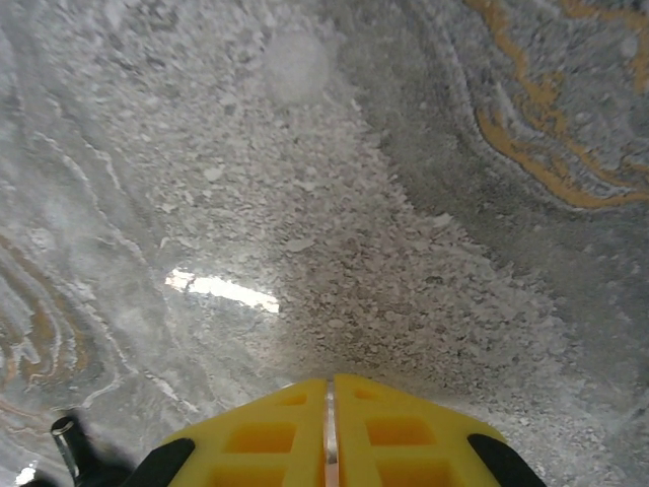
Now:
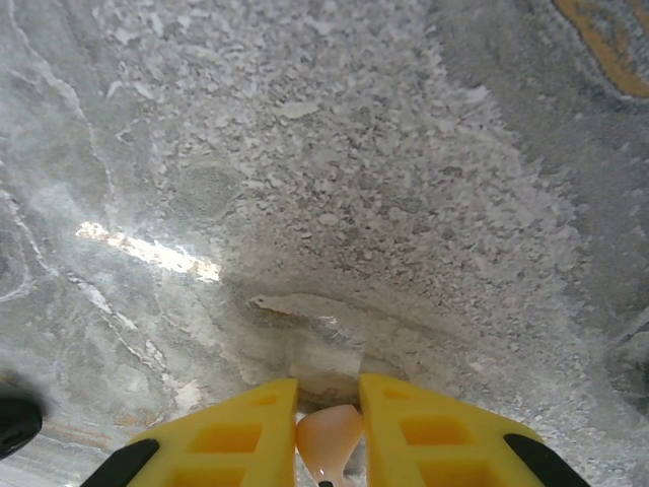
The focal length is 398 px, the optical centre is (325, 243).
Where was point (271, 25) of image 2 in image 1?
[269, 189]
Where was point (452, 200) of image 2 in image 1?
[438, 302]
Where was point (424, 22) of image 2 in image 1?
[387, 173]
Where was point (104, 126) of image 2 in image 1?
[160, 268]
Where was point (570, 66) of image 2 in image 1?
[519, 191]
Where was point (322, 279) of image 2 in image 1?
[339, 369]
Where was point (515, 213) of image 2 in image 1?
[498, 309]
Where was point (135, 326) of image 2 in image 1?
[197, 409]
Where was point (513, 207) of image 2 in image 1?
[495, 304]
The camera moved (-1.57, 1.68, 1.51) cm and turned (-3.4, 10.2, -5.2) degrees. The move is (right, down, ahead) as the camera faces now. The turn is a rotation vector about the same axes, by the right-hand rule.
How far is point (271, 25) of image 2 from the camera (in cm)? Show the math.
In image 1: (269, 189)
Lens distortion: small
With the camera's turn undone = (269, 189) rotated by (3.4, -10.2, 5.2) degrees = (200, 153)
Disparity in y = 153 − 25 = 128 px
Pixels from centre = 153 − 243 = -90 px
Depth = (focal length × move down − pixels from centre × move ahead) / disparity = (398 × 1.68 − (-90) × 1.51) / 128 = (668.64 − (-135.9)) / 128 = 804.54 / 128 = 6.3 cm
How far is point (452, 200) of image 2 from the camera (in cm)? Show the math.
In image 1: (438, 302)
Lens distortion: small
With the camera's turn undone = (438, 302) rotated by (3.4, -10.2, 5.2) degrees = (359, 283)
Disparity in x = 359 − 452 = -93 px
Pixels from centre = 359 − 325 = 34 px
Depth = (focal length × move right − pixels from centre × move ahead) / disparity = (398 × (-1.57) − 34 × 1.51) / (-93) = (-624.86 − 51.34) / (-93) = -676.2 / (-93) = 7.3 cm
